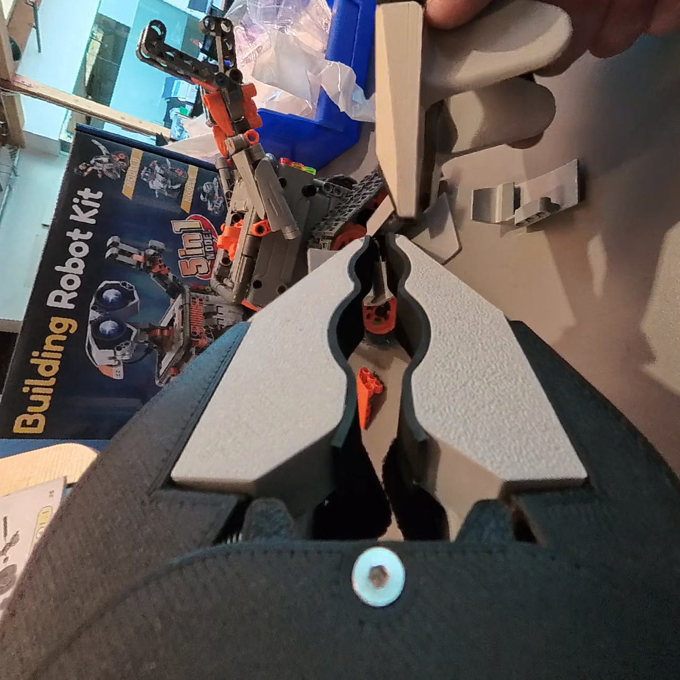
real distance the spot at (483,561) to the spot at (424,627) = 10 millimetres
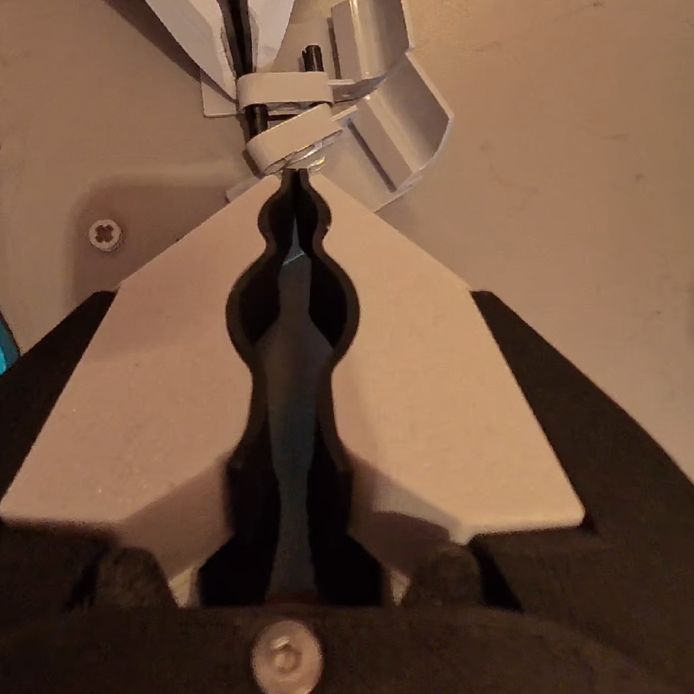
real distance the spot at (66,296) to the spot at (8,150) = 42 millimetres
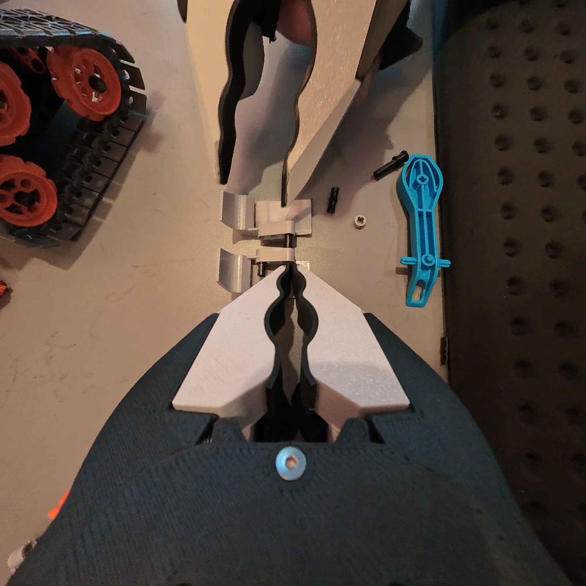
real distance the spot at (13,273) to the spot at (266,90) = 205 millimetres
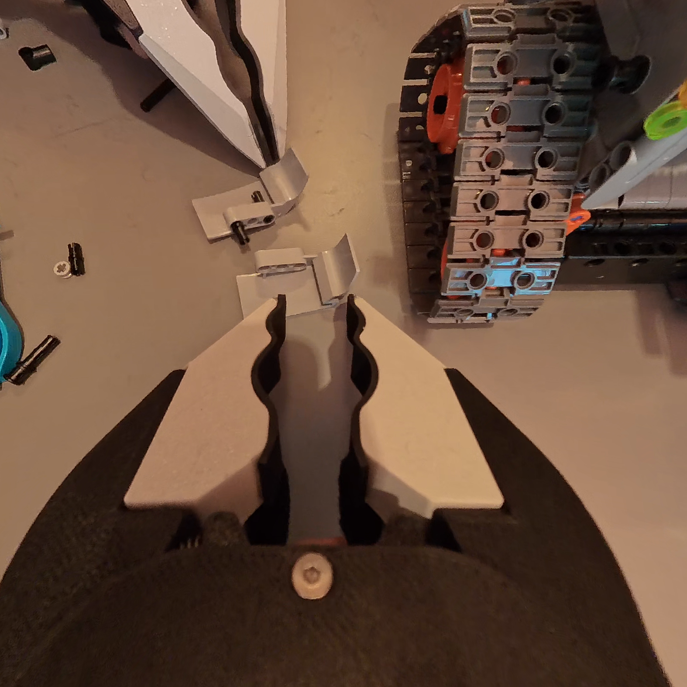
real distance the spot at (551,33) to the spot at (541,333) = 108 millimetres
